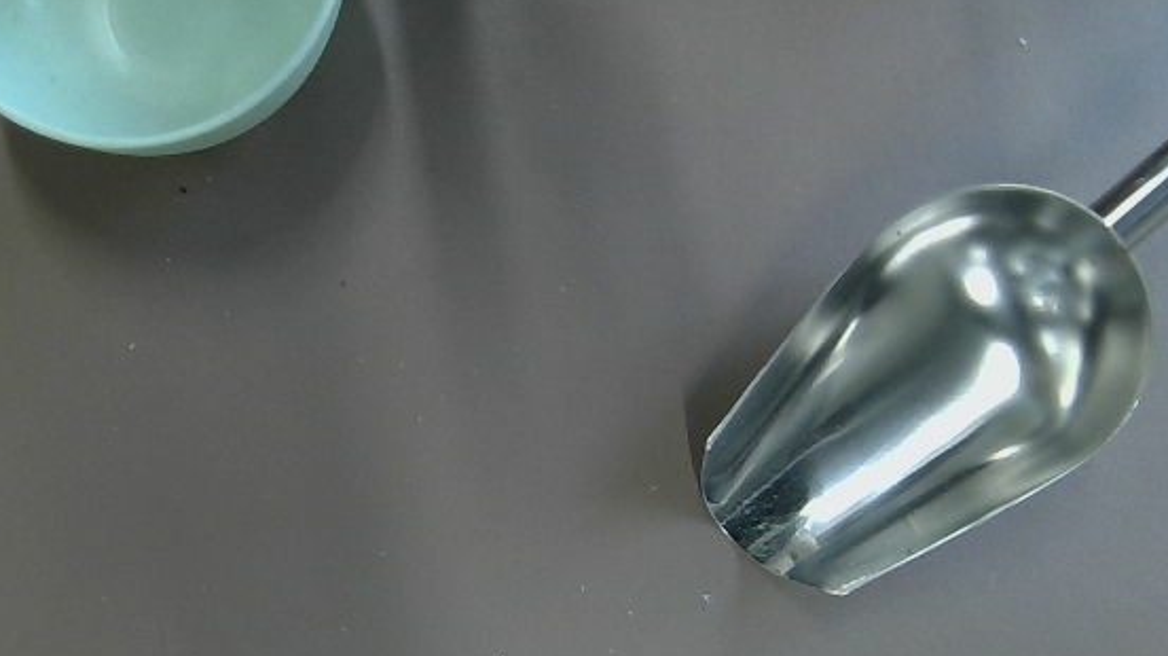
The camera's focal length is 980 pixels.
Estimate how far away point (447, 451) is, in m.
0.346
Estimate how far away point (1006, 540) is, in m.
0.344
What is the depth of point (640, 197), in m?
0.344
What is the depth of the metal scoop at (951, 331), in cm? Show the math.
True span: about 9.6 cm
Opposite edges: (891, 225), (1041, 488)
Span in pixels = sqrt((1041 - 891)^2 + (488 - 225)^2) = 303 px
Distance from the camera = focal length * true span / span in pixels = 980 * 9.6 / 303 = 31.0 cm
